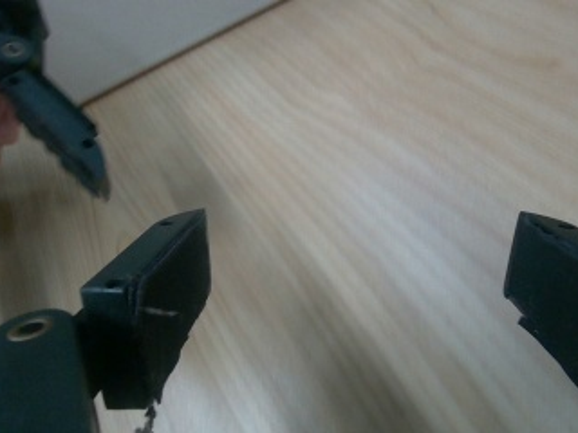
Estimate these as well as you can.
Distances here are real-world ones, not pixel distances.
The estimated distance from the point at (165, 235) to the point at (333, 132) is 131mm.
The estimated distance from the point at (185, 64) to the point at (149, 69) is 24mm.
The estimated distance from the point at (102, 161) to the point at (391, 157) is 119mm.
The distance between the lens and the point at (333, 132) is 197mm.
